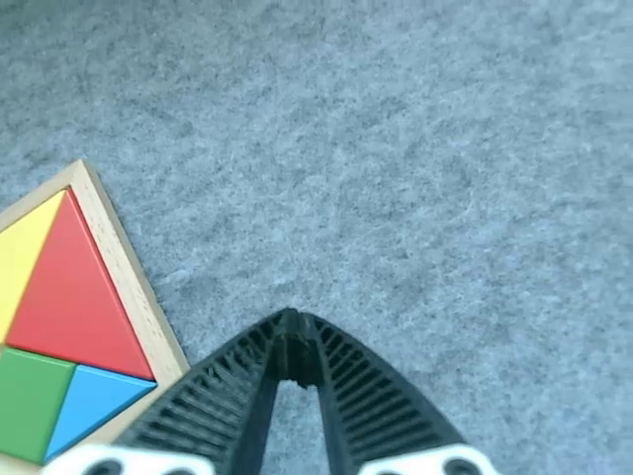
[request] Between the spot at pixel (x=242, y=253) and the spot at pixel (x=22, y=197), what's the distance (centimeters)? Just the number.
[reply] 11.0
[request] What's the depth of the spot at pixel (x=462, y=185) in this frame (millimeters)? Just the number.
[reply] 166
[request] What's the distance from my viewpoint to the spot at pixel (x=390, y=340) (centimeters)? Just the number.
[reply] 15.3
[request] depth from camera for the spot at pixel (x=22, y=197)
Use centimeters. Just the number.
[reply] 20.2
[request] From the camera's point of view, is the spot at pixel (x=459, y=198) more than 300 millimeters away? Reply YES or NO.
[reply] NO
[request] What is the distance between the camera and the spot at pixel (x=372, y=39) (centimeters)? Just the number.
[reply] 19.9
